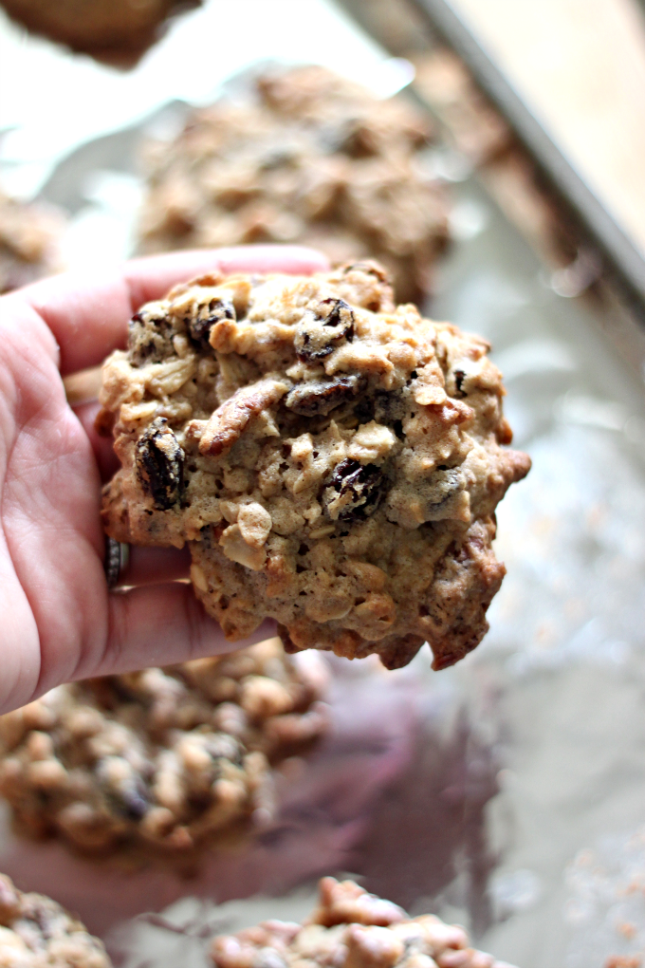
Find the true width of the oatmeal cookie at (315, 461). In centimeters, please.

About 9.0cm.

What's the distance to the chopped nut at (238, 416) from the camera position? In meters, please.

About 0.255m.

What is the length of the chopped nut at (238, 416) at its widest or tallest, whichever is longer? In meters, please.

About 0.021m.

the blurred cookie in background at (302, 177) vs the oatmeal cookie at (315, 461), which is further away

The blurred cookie in background.

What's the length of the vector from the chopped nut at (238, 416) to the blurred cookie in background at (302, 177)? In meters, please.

About 0.155m.

